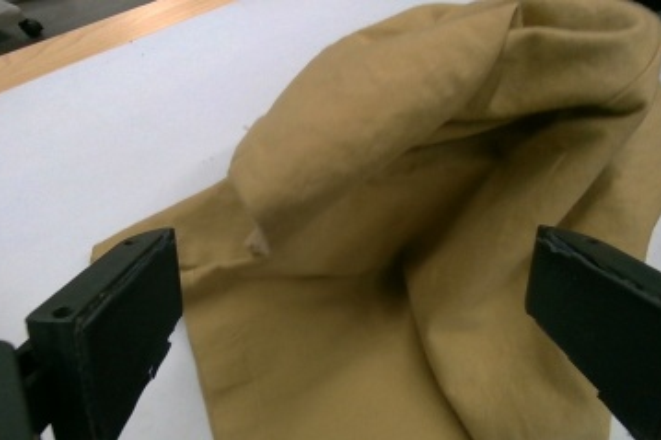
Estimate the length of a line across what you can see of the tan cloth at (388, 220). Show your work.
Physical size ≈ 25.5 cm
Edges: (142, 220), (654, 220)
Apparent size = 654 − 142 = 512 px
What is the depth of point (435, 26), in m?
0.14
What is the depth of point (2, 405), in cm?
5.0
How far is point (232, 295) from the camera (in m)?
0.22
